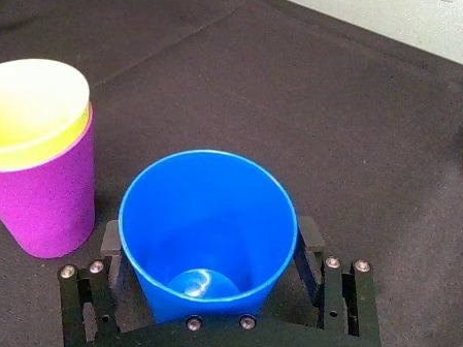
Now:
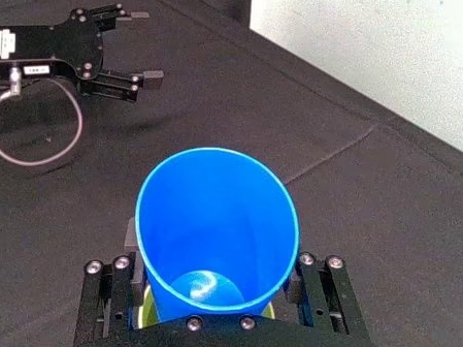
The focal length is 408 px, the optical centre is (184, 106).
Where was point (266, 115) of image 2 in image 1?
[137, 5]
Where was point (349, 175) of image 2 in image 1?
[216, 41]
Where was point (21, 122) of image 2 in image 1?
out of view
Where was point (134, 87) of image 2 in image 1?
out of view
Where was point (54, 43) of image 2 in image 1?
out of view
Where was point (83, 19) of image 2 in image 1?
out of view
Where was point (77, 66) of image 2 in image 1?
out of view
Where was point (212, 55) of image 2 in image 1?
out of view
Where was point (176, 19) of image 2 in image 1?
out of view
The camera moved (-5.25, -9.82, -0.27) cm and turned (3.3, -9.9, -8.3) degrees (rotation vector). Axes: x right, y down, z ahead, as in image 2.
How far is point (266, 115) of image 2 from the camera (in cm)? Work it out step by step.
Match in image 1: (137, 5)
Lens distortion: small
With the camera's turn undone = (137, 5) rotated by (-3.3, 9.9, 8.3) degrees = (221, 29)
Shift in y = 29 - 115 = -86 px
Pixels from centre = 29 - 106 = -77 px
Depth = (focal length * move down - pixels from centre * move ahead) / shift = (408 * (-9.82) - (-77) * (-0.27)) / (-86) = (-4006.56 - 20.79) / (-86) = -4027.35 / (-86) = 46.8 cm
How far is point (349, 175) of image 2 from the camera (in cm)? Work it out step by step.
Match in image 1: (216, 41)
Lens distortion: small
With the camera's turn undone = (216, 41) rotated by (-3.3, 9.9, 8.3) degrees = (296, 74)
Shift in y = 74 - 175 = -101 px
Pixels from centre = 74 - 106 = -32 px
Depth = (focal length * move down - pixels from centre * move ahead) / shift = (408 * (-9.82) - (-32) * (-0.27)) / (-101) = (-4006.56 - 8.64) / (-101) = -4015.2 / (-101) = 39.8 cm
